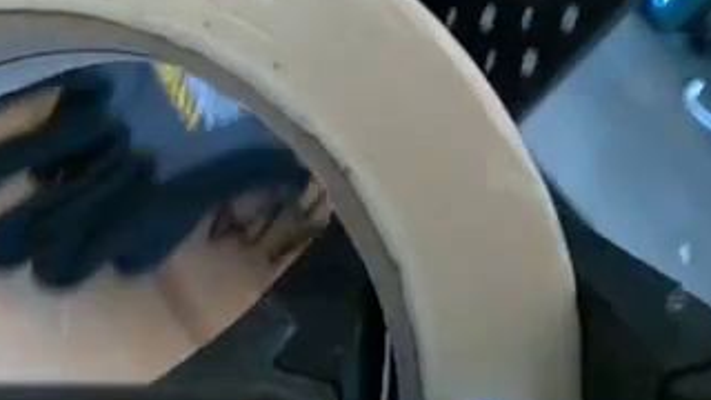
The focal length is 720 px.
Looking at this photo, what's the depth of the pale tape roll located at 114,45? Answer in centimetres. Format: JSON

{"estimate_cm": 8}

Can you measure the spot at pixel 12,223 to the pale tape roll located at 114,45? Answer in centimetres. Format: JSON

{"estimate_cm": 21}

Of the spot at pixel 12,223 and the spot at pixel 703,265, which sits deeper in the scene? Format: JSON

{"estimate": "spot at pixel 703,265"}

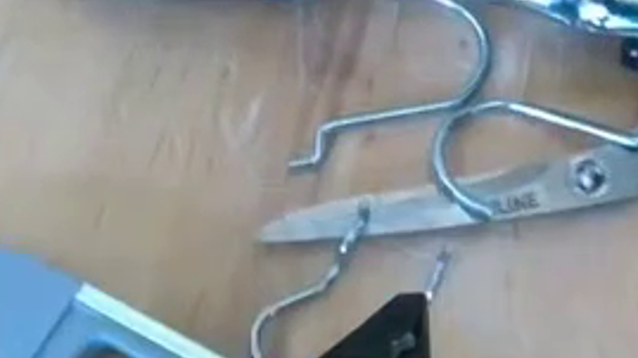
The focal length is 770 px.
Looking at this photo, what's the depth of the spot at pixel 224,98? Answer in centimetres. Format: JSON

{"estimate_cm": 23}

Can you measure the spot at pixel 224,98 to the spot at pixel 525,264? Answer in centimetres. Format: JSON

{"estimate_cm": 10}

